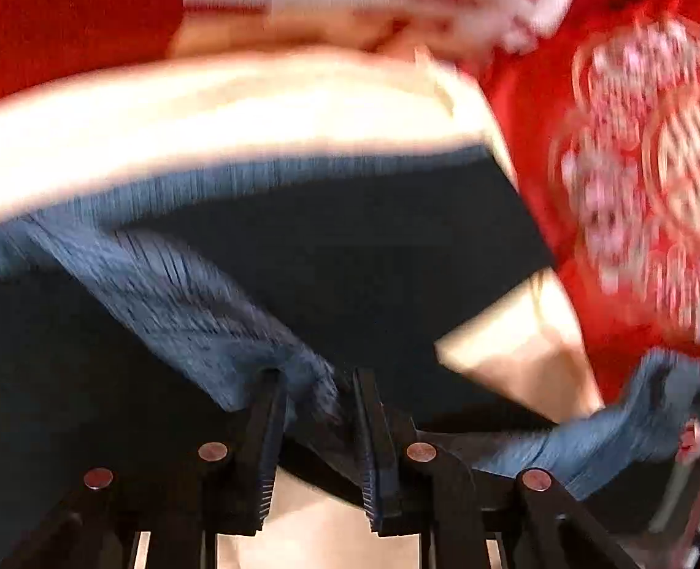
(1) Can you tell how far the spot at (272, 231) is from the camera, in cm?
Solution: About 23.1 centimetres.
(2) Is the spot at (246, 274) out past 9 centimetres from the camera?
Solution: yes
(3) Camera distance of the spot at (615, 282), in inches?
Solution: The camera is 10.7 inches from the spot at (615, 282).
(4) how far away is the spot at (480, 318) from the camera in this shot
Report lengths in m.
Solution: The depth is 0.282 metres.
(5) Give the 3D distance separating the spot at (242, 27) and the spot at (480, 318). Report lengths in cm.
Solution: Approximately 27.0 centimetres.
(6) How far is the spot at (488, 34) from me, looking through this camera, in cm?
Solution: It's about 28.6 centimetres away.
